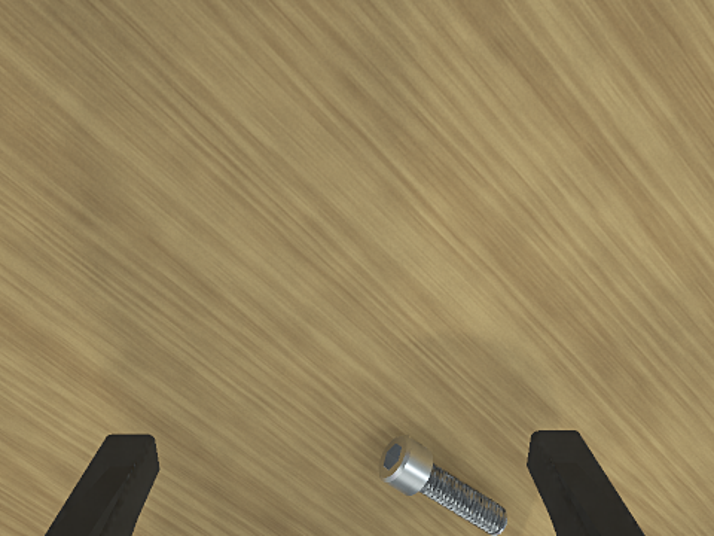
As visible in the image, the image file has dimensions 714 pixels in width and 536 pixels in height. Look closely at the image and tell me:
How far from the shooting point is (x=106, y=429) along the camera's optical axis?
19.9 centimetres

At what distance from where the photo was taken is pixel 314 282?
179 millimetres

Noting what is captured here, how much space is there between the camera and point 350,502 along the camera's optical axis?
21.6 centimetres

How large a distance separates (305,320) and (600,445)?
12.6 centimetres

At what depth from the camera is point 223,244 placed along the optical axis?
17.3 centimetres

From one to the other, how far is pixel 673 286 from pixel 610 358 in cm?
3.2

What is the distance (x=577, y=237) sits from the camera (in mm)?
176

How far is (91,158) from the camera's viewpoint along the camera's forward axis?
6.35 inches

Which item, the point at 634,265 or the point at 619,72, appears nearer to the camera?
the point at 619,72

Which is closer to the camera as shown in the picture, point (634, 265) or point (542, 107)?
point (542, 107)

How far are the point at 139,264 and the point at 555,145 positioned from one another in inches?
5.44

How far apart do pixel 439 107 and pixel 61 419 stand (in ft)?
0.571

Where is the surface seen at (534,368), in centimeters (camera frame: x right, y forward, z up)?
(6.4, 19.5, -3.6)

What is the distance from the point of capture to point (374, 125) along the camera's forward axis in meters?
0.161

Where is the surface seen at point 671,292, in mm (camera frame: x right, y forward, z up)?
(108, 185, -8)

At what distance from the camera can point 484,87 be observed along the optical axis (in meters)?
0.158

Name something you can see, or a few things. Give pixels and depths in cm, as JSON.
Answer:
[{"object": "bolt", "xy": [438, 484], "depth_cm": 19.7}]
